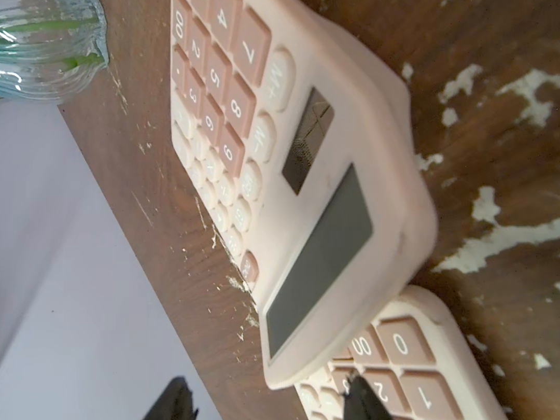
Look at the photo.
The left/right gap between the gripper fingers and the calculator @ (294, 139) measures 0.3 inches to the right.
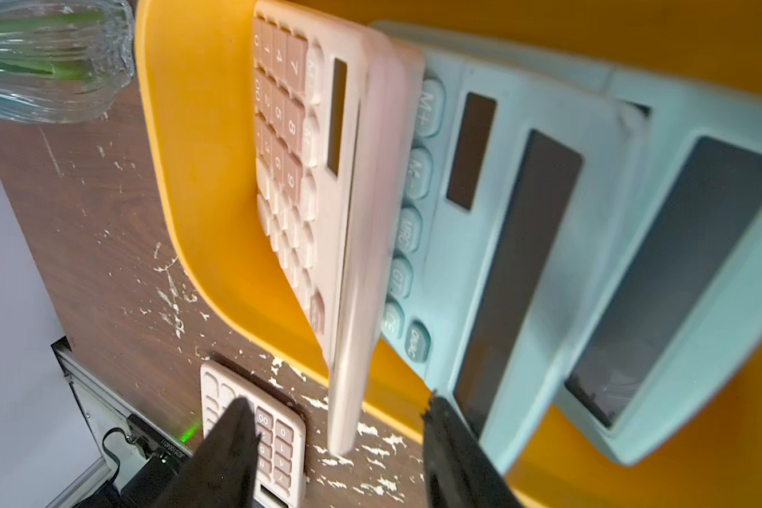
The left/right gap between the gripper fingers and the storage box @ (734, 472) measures 4.7 inches to the right.
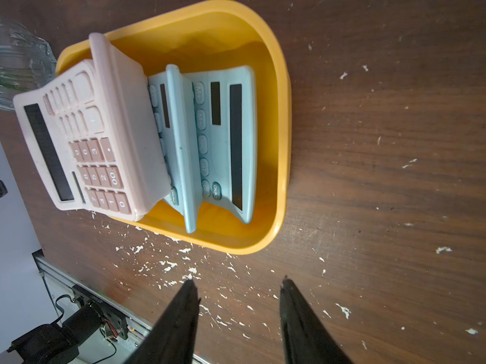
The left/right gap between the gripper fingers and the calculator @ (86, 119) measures 4.4 inches to the left.
